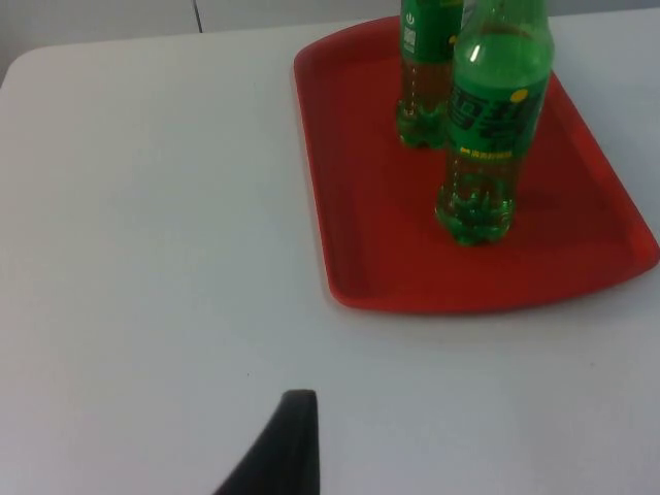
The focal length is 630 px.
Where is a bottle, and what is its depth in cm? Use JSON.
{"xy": [505, 46], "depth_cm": 38.4}
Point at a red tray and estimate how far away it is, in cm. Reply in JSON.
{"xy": [579, 239], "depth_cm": 51.0}
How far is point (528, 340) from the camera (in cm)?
45.4
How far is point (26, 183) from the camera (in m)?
0.576
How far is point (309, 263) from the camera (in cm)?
50.5
